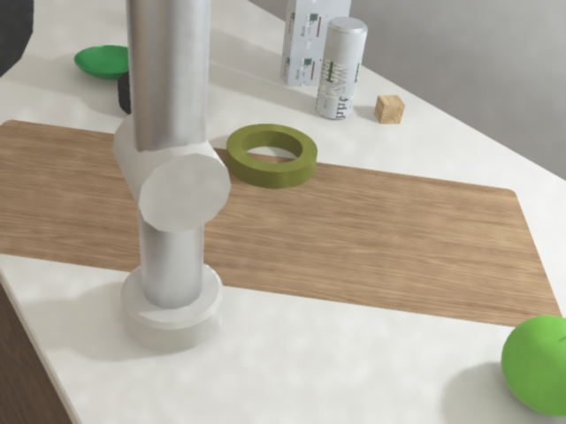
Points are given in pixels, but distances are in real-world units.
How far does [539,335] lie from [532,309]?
0.127 meters

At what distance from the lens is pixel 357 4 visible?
3.858ft

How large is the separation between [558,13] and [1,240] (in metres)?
0.810

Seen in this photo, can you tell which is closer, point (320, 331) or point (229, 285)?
point (320, 331)

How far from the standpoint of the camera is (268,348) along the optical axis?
49.9 cm

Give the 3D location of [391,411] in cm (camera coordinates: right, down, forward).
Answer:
(8.6, 15.8, 46.2)

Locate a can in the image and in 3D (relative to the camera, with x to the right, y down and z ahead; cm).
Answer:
[340,67], at (7.8, -19.4, 78.3)

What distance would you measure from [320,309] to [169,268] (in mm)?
160

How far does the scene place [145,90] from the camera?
0.361 meters

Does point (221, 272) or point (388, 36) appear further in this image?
point (388, 36)

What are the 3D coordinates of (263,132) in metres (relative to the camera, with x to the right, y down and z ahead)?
(-0.025, -0.102, 0.744)

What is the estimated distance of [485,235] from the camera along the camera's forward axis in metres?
0.656

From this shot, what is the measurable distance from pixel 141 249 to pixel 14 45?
0.170m

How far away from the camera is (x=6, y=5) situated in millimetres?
380

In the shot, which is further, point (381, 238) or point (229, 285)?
point (381, 238)

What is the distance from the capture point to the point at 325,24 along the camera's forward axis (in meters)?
0.861

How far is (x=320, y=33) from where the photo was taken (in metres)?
0.867

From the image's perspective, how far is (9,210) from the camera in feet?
1.992
